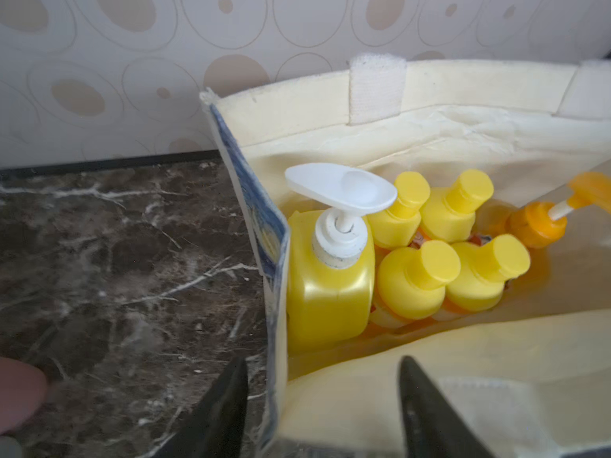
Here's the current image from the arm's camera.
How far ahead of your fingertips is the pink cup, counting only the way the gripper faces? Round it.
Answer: Roughly 4 in
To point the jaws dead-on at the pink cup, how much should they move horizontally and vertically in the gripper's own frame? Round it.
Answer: 12 in left, then 7 in down
